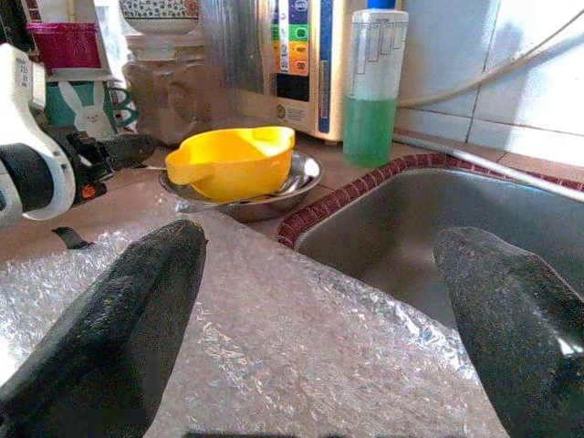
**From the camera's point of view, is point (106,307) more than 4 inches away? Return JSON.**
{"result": false}

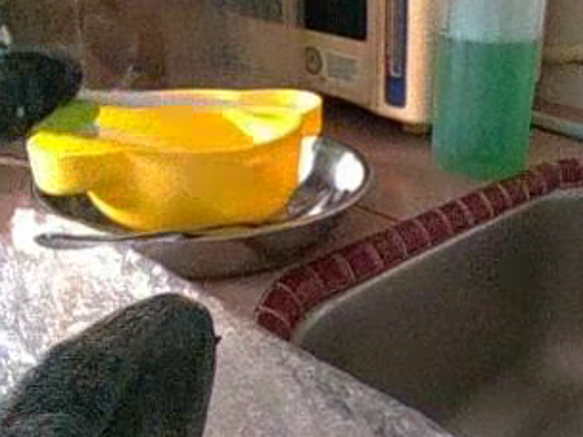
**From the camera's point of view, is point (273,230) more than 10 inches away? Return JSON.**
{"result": true}

